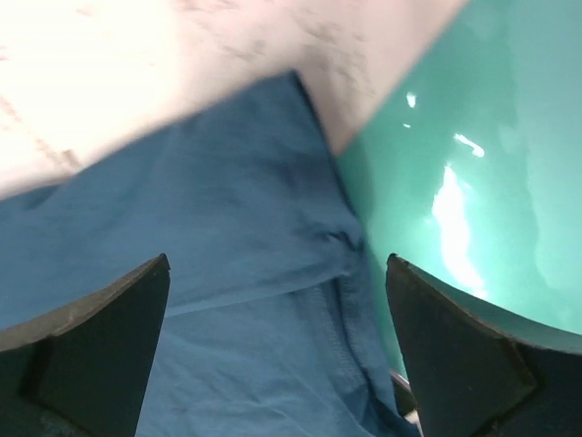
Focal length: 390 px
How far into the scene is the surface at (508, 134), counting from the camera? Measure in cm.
19.4 cm
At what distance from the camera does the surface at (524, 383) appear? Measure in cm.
6.7 cm
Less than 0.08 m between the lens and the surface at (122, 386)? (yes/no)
no
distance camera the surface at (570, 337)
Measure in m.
0.075 m
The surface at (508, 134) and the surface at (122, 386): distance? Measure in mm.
200 mm
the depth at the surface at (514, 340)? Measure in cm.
7.3 cm
